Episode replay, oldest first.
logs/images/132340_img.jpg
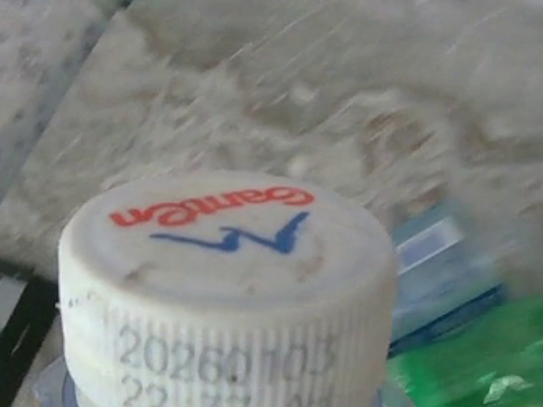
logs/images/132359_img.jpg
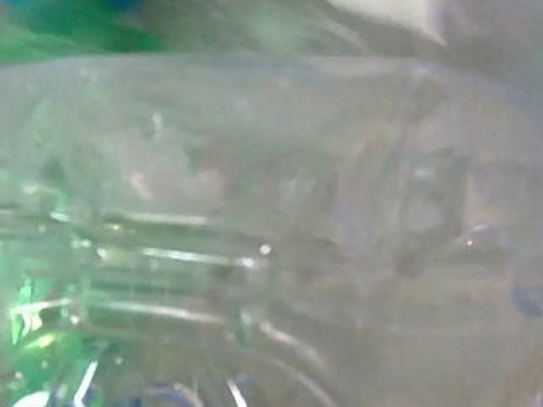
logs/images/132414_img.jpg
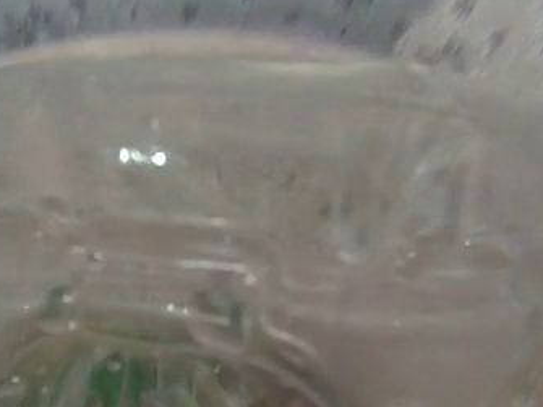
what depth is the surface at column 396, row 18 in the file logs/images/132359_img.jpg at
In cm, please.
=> 13.9 cm
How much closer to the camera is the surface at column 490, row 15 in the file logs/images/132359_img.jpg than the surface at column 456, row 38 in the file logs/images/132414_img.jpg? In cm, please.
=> 23.9 cm
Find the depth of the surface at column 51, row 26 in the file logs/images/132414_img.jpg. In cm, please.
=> 35.1 cm
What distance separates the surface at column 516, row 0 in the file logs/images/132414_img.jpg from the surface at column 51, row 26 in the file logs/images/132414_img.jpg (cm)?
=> 25.1 cm
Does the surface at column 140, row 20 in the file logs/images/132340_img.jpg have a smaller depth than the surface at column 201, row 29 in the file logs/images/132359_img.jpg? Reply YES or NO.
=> NO
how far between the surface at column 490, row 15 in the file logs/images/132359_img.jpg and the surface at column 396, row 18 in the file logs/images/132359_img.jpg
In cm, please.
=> 1.8 cm
